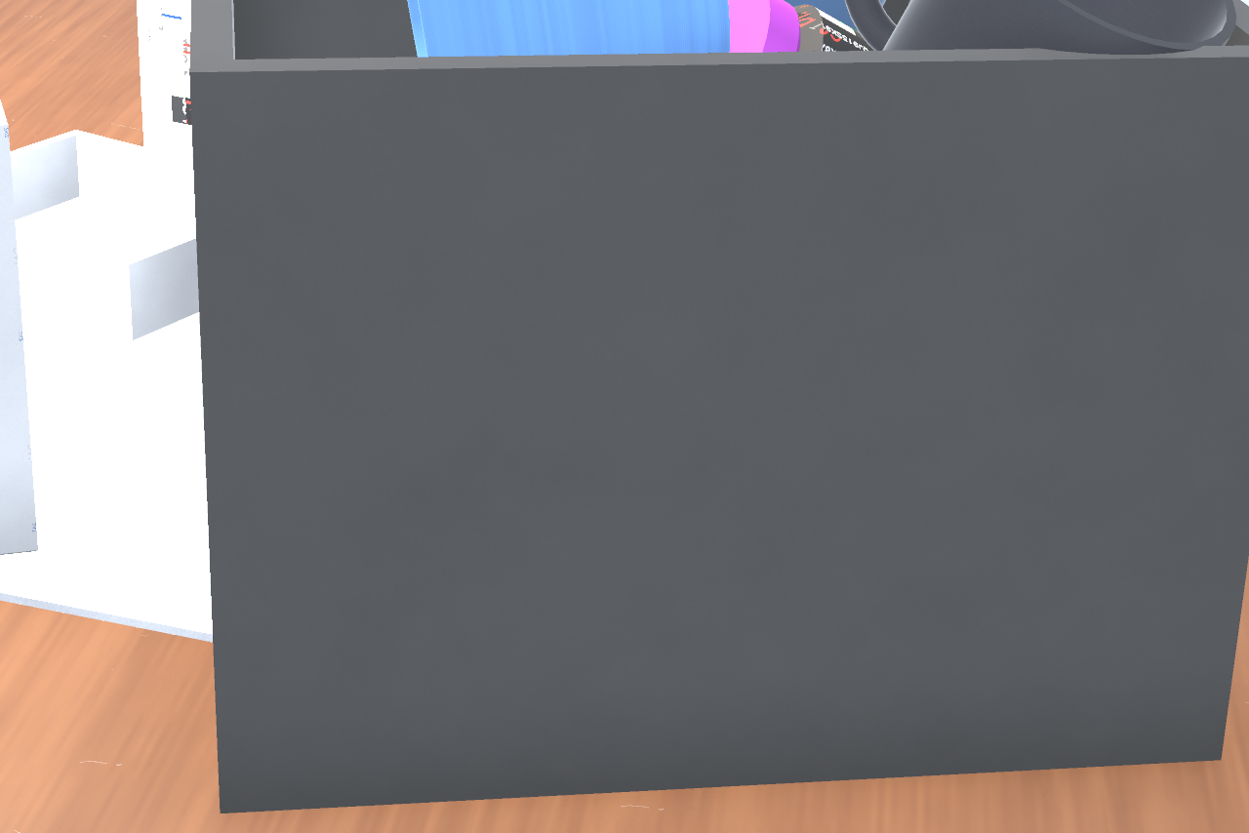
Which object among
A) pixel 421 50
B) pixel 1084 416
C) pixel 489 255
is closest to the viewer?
pixel 489 255

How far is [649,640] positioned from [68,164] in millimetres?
568

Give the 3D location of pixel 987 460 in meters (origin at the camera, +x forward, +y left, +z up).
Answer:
(0.748, -0.103, -0.013)

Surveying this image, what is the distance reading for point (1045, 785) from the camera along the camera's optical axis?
0.79m

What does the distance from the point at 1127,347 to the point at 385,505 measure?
0.694 ft

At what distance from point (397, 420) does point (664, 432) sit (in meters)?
0.07

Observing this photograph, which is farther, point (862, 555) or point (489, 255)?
point (862, 555)

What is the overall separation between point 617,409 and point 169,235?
0.52 meters

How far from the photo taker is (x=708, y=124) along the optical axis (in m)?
0.69

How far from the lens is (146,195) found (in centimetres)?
121.1

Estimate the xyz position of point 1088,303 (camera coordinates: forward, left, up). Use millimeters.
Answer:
(732, -129, 31)

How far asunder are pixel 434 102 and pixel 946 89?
136mm

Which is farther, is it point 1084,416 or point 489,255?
point 1084,416

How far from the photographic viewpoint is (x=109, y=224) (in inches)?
47.31

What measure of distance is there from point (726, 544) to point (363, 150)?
15.6 centimetres

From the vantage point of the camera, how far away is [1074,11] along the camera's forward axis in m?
0.70

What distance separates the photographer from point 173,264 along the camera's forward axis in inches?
43.04

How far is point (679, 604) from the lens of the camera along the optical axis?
2.467 feet

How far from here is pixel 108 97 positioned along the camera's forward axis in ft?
4.60

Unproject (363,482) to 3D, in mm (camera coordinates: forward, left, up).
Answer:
(723, 71, -18)

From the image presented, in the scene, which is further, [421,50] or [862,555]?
[421,50]

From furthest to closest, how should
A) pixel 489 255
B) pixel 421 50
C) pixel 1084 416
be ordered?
pixel 421 50 > pixel 1084 416 > pixel 489 255

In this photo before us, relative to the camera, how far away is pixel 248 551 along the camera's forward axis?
2.383ft
